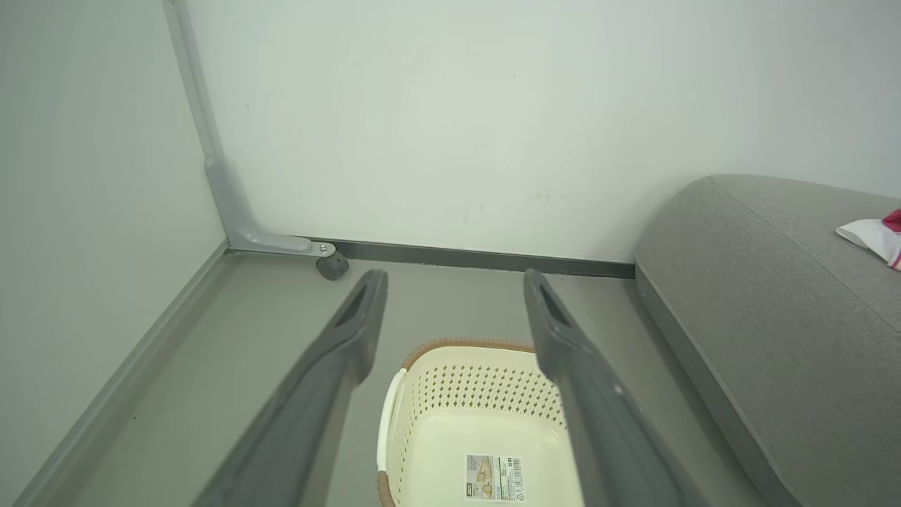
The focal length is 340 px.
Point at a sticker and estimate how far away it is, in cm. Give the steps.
Pixel: (495, 483)
Endpoints: (465, 477), (523, 479)
Size in the image = sqrt((523 - 465)^2 + (479 - 477)^2) = 58 px
Real size ≈ 8.3 cm
Distance from the camera = focal length * real size / size in the image = 340 * 8.3 / 58 = 48.7 cm
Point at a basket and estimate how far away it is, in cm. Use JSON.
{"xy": [474, 435], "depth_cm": 52.0}
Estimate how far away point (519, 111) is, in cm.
59.8
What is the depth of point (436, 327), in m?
0.673
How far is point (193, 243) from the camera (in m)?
0.576
